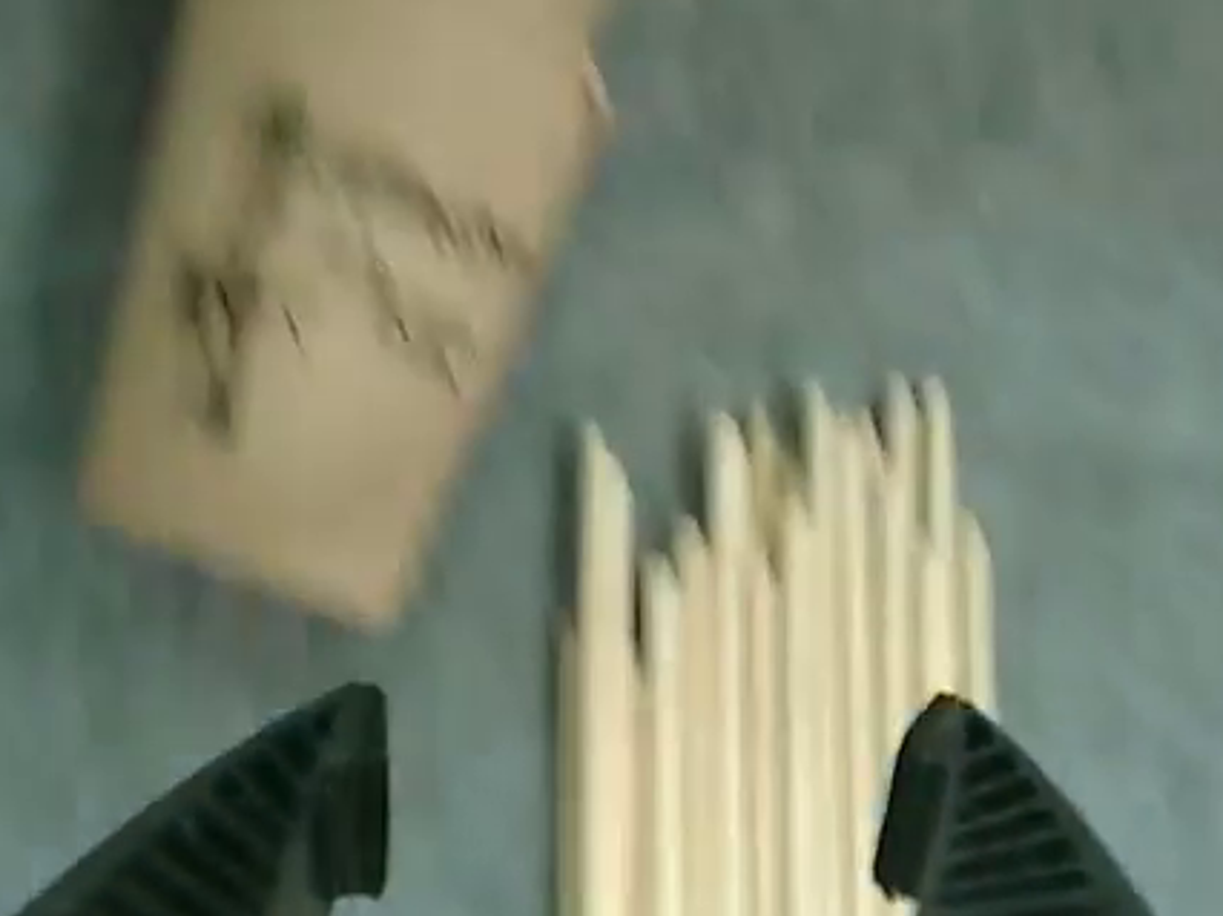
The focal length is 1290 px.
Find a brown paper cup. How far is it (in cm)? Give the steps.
Position in the image: (371, 162)
Edges: (142, 227), (514, 347)
Size in the image = sqrt((514 - 142)**2 + (347 - 227)**2) = 391 px
True size ~ 6.2 cm
Distance = focal length * true size / size in the image = 1290 * 6.2 / 391 = 20.5 cm
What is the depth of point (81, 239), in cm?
24.4
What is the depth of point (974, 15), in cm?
27.0
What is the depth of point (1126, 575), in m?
0.248
